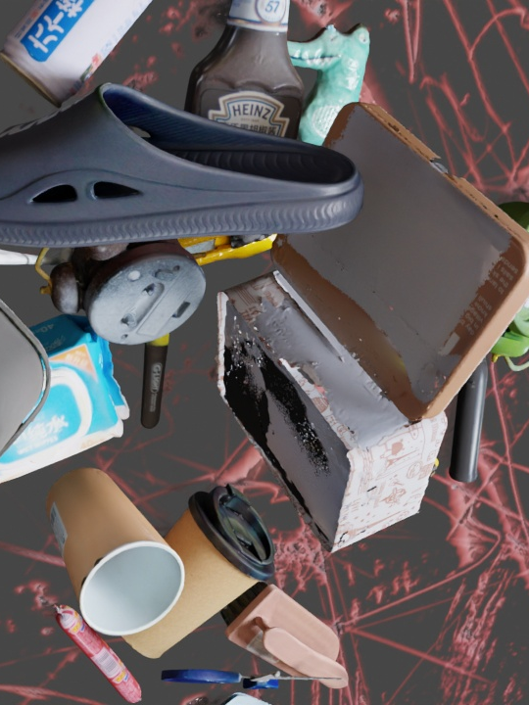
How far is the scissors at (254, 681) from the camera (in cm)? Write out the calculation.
Opposite edges: (161, 674), (324, 683)
Actual size parallel to the image plane ≈ 14.9 cm
Size in the image = sqrt((324 - 161)^2 + (683 - 674)^2) = 163 px
Focal length ≈ 900 px
Distance from the camera = focal length * actual size / size in the image = 900 * 14.9 / 163 = 82.3 cm
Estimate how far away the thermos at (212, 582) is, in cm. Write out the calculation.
Opposite edges: (124, 641), (271, 538)
Actual size parallel to the image plane ≈ 15.0 cm
Size in the image = sqrt((271 - 124)^2 + (641 - 538)^2) = 179 px
Distance from the camera = focal length * actual size / size in the image = 900 * 15.0 / 179 = 75.4 cm
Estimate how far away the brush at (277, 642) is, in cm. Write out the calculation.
Opposite edges: (221, 610), (348, 683)
Actual size parallel to the image plane ≈ 13.7 cm
Size in the image = sqrt((348 - 221)^2 + (683 - 610)^2) = 146 px
Distance from the camera = focal length * actual size / size in the image = 900 * 13.7 / 146 = 84.5 cm
